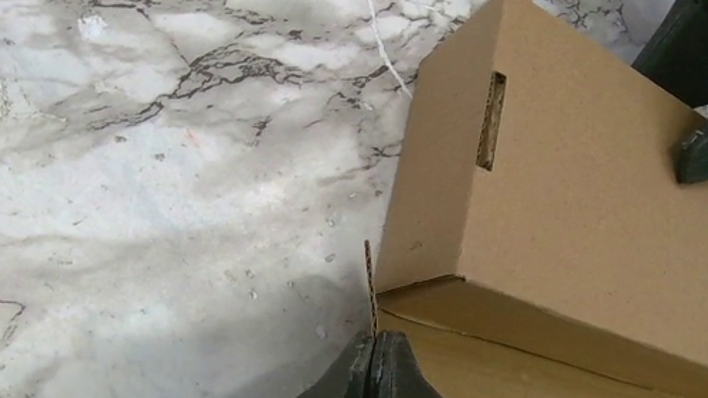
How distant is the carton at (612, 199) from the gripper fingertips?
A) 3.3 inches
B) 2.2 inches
A

